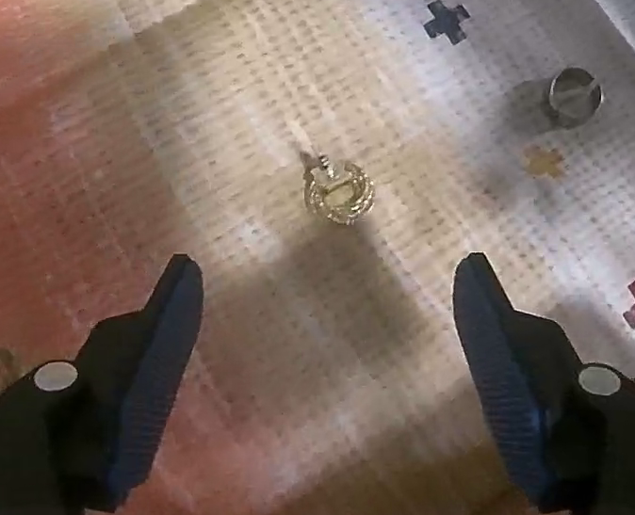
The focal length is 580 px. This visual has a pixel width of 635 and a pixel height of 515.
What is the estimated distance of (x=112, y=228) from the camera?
0.530ft

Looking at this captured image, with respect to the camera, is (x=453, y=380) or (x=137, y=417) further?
(x=453, y=380)

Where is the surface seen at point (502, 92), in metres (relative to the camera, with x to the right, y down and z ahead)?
(0.059, -0.051, 0.172)

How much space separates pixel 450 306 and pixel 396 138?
5.2 cm

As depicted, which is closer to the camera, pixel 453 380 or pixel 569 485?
pixel 569 485

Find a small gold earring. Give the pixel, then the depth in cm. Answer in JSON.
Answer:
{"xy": [338, 191], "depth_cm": 16.7}

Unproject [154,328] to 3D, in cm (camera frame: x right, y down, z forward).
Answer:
(-2.8, 1.3, 9.8)

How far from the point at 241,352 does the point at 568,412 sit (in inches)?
3.82

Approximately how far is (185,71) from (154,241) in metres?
0.05

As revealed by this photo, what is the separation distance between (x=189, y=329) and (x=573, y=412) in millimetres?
74

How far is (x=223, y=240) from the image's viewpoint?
16.3 centimetres

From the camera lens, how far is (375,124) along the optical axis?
170mm

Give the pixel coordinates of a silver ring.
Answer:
(572, 97)

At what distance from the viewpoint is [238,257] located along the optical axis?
16.2 centimetres

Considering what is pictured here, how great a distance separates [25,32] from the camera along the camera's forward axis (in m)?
0.17

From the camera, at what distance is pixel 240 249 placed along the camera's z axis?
0.16m

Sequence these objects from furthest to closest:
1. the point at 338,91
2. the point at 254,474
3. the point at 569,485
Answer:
the point at 338,91
the point at 254,474
the point at 569,485

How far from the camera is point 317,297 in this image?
6.37 inches

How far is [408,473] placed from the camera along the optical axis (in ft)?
0.51
